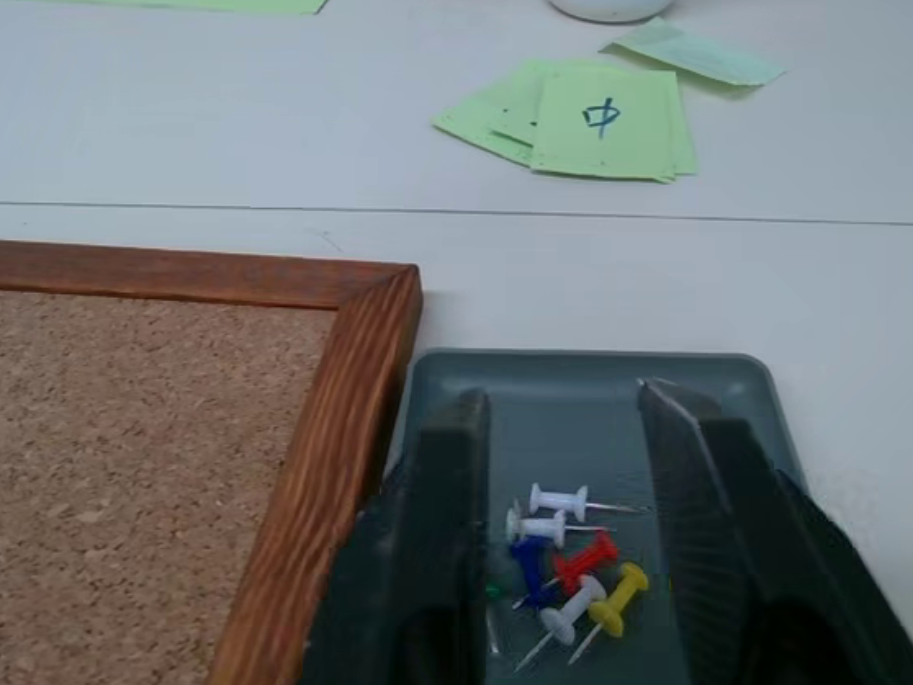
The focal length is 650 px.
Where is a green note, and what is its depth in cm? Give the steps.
Position in the image: (655, 40)
Opposite edges: (632, 31), (776, 77)
Size in the image = sqrt((776 - 632)^2 + (77 - 31)^2) = 151 px
True size ≈ 7.3 cm
Distance = focal length * true size / size in the image = 650 * 7.3 / 151 = 31.4 cm
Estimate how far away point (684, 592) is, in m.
0.07
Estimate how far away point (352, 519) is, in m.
0.13
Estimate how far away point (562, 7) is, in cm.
33.4
